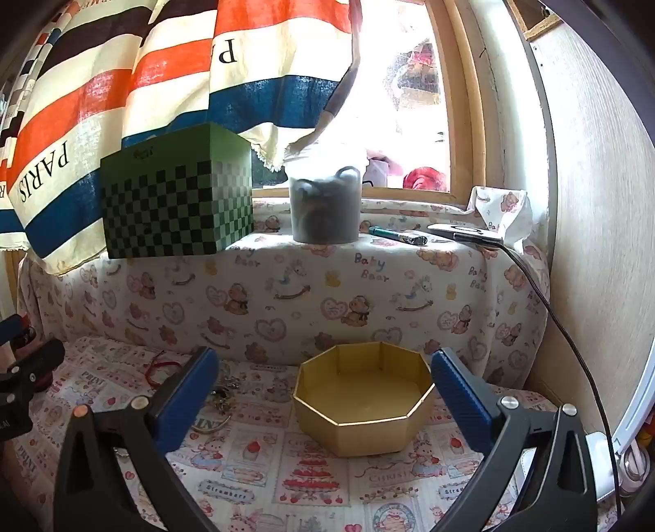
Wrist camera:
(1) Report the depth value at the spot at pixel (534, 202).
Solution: 26 cm
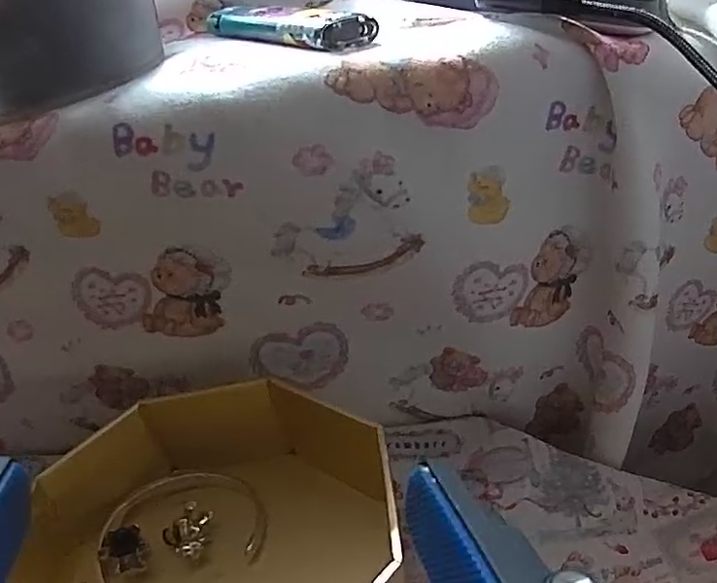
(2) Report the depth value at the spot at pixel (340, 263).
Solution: 19 cm
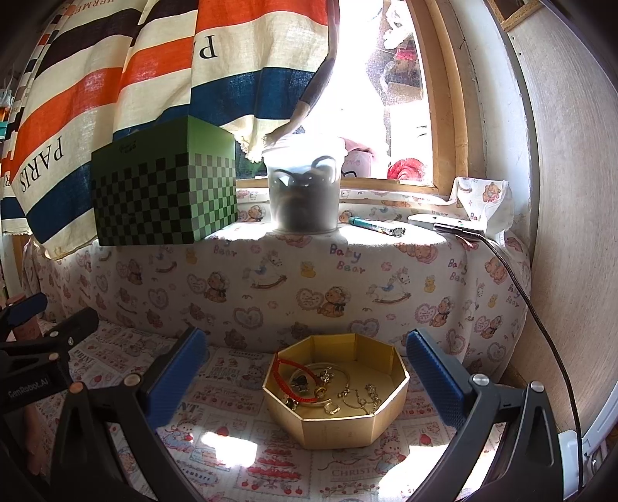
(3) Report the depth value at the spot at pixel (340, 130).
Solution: 39 cm
